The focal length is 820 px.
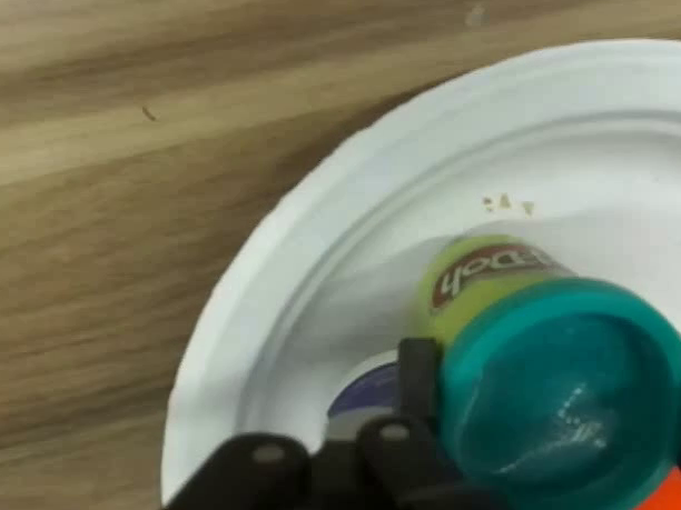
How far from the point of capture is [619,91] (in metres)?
0.176

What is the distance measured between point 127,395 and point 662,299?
145 millimetres

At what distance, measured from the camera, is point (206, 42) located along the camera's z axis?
0.588ft

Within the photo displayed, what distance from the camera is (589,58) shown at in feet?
0.567

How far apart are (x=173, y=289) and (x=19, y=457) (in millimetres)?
61

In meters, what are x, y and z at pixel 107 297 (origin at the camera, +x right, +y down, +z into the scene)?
(-0.055, 0.010, 0.199)

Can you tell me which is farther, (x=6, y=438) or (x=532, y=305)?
(x=6, y=438)

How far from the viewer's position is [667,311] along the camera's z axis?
0.222 metres

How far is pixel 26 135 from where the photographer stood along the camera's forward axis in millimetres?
182

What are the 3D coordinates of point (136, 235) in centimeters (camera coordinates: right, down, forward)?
(-4.7, -0.5, 19.4)

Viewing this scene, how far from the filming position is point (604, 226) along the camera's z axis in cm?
20.9

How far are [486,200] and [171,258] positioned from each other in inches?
3.04

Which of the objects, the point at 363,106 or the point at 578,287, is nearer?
the point at 578,287

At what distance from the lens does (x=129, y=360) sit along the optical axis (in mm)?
206

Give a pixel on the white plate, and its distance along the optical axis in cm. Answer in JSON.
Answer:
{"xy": [635, 85], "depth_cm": 17.6}

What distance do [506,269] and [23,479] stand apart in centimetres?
13.7

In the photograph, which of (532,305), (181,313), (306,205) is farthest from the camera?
(181,313)

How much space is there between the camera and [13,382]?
205 millimetres
